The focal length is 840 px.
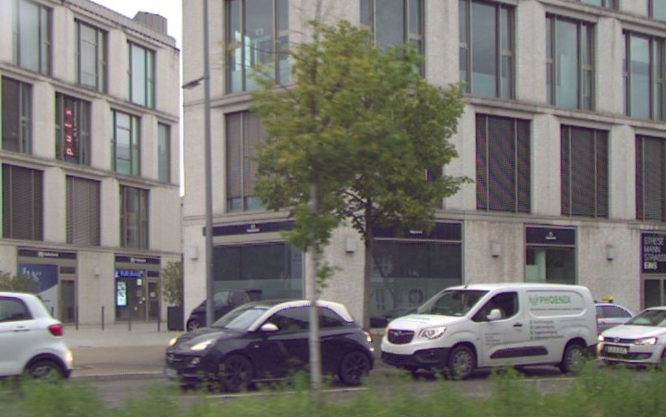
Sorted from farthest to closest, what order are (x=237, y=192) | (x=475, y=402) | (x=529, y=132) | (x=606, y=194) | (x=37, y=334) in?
1. (x=606, y=194)
2. (x=529, y=132)
3. (x=237, y=192)
4. (x=37, y=334)
5. (x=475, y=402)

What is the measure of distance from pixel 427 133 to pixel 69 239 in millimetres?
27634

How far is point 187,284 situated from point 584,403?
21854mm

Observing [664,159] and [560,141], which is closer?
[560,141]

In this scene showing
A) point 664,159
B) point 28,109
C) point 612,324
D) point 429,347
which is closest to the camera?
point 429,347

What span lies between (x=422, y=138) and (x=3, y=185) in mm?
25178

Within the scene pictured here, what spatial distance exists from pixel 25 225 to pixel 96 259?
469 cm

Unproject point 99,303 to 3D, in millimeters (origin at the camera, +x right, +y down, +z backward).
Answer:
(-12395, 4787, -43194)

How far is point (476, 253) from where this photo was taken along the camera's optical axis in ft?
98.5

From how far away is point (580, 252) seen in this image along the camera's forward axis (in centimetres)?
3300

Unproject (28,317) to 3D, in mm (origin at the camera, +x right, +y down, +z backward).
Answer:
(-4431, 1493, -11682)

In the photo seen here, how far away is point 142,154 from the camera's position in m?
47.6

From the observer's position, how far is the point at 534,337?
1696cm

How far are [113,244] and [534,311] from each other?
31.7 m

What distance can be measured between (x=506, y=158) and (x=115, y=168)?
74.7 ft

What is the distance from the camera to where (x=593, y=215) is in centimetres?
3357

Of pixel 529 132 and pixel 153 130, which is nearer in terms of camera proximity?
pixel 529 132

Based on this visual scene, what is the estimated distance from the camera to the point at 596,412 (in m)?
8.41

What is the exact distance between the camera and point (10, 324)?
11472 millimetres

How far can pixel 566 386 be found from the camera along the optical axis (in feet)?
28.9

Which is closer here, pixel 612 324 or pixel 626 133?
pixel 612 324

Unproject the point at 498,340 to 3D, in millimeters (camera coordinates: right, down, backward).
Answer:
(3190, 2489, -16500)

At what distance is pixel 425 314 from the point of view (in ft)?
52.4
